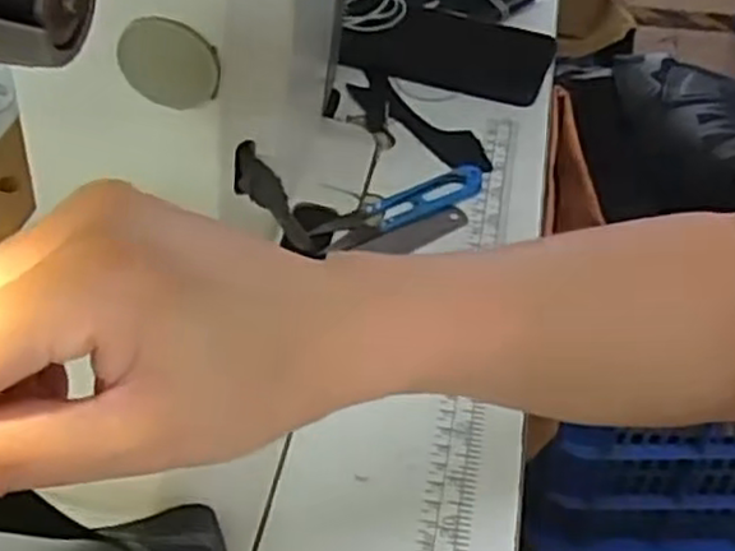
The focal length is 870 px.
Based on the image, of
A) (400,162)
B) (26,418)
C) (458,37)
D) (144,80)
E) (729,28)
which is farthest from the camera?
(729,28)

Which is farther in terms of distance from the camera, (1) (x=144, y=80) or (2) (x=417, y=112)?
(2) (x=417, y=112)

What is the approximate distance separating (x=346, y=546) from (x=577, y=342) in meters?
0.145

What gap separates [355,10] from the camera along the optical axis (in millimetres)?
664

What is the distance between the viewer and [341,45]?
63.7 cm

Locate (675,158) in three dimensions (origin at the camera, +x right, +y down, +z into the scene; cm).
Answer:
(23.4, -9.0, 64.6)

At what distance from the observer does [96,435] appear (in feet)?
0.685

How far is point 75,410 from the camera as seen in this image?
0.681ft

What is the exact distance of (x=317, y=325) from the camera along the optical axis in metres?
0.232

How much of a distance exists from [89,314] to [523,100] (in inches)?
18.15

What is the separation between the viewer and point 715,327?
34.8cm

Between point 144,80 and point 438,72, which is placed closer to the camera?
point 144,80

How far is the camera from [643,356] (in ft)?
1.113

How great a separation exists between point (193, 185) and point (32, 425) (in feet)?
0.860

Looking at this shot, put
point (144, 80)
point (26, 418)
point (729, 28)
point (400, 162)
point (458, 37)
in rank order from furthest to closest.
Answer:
point (729, 28) → point (458, 37) → point (400, 162) → point (144, 80) → point (26, 418)

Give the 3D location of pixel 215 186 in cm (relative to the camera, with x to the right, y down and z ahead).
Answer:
(-8.0, -4.7, 45.3)

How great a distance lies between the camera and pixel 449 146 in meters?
0.578

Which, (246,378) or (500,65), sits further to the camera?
(500,65)

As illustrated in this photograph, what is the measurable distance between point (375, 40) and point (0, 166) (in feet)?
0.922

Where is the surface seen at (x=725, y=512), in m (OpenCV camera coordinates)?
(0.343, 0.225, 0.838)

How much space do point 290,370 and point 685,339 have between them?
0.616 ft

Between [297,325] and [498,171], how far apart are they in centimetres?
35.4

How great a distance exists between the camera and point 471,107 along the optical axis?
60.4cm
